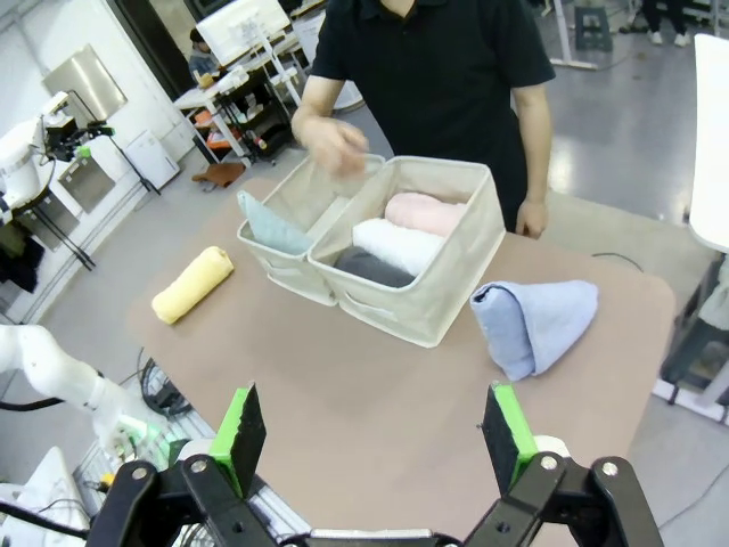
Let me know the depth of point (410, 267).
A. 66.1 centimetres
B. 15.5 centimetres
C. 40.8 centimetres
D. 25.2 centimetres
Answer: A
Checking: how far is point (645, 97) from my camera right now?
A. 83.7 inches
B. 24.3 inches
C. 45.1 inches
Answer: A
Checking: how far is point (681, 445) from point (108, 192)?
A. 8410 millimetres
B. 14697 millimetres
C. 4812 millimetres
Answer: C
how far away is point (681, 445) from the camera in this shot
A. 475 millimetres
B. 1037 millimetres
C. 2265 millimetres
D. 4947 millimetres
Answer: B
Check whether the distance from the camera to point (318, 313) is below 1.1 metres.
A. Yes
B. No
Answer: A
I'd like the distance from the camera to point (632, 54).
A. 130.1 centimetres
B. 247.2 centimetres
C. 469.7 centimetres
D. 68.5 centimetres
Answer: B
